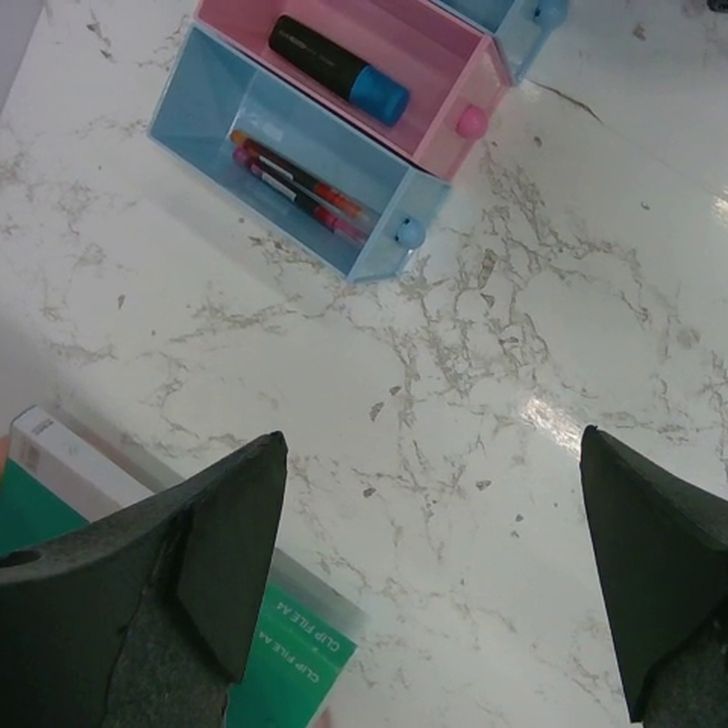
distance from the blue-capped highlighter at (346, 75) to the pink bin at (470, 84) is roughly 11 cm
From the camera's viewpoint, the farther of the pink bin at (470, 84) and the light blue bin at (219, 91) is the light blue bin.
